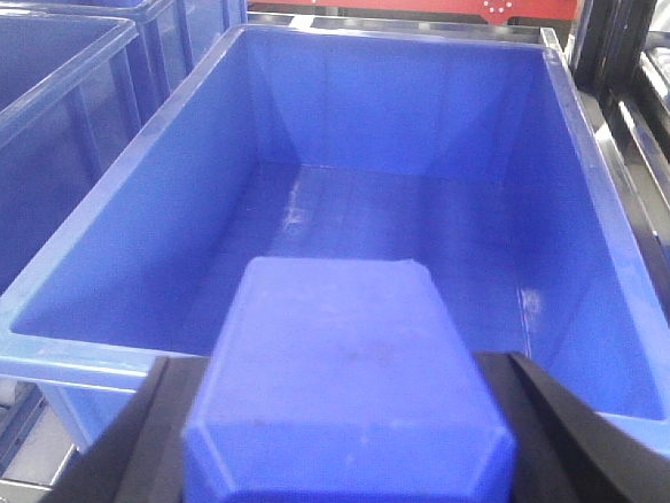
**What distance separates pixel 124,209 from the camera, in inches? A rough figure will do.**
16 in

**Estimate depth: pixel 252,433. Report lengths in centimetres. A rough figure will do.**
7 cm

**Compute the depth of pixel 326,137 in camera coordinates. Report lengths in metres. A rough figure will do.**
0.69 m

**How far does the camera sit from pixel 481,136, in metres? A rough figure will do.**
0.67 m

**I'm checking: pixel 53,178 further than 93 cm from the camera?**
no

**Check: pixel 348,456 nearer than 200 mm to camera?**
yes

